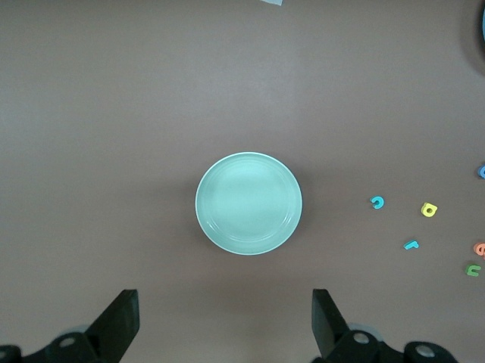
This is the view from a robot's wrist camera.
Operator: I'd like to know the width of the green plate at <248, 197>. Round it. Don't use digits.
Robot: twenty centimetres
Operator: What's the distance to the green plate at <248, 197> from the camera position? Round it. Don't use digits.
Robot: fifty-six centimetres
